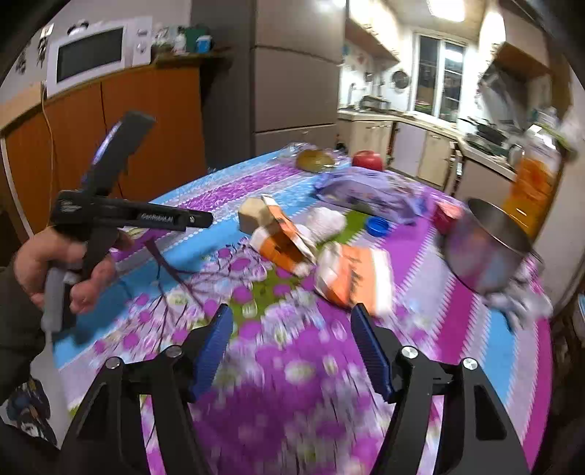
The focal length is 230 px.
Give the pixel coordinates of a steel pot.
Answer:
(486, 249)

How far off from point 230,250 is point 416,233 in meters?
0.29

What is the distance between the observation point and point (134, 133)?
0.440 ft

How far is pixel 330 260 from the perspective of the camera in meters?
0.24

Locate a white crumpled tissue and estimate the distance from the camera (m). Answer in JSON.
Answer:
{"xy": [325, 221], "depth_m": 0.288}

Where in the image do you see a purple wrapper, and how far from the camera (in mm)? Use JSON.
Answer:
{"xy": [369, 194], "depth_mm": 342}

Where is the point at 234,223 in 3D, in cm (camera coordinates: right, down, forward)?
(-8.9, -4.0, 33.8)

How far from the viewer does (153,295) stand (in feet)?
0.74

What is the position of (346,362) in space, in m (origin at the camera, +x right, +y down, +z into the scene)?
(0.048, 0.101, 0.179)

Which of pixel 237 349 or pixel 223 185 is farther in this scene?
pixel 223 185

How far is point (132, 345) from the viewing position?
17.3cm

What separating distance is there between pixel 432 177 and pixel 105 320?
3160 mm

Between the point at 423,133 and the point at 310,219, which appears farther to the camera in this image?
the point at 423,133

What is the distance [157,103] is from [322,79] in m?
0.73

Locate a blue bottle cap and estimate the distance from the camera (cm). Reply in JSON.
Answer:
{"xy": [378, 225], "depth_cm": 33.3}

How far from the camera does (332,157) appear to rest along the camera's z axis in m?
0.51

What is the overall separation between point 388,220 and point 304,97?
77.9 centimetres

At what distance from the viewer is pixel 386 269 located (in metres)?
0.25

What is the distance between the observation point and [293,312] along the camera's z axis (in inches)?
8.69

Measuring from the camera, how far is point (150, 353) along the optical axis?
170 mm

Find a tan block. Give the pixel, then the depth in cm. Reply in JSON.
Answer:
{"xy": [252, 216], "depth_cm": 28.5}

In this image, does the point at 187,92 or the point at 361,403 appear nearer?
the point at 361,403

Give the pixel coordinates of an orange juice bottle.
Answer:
(536, 183)
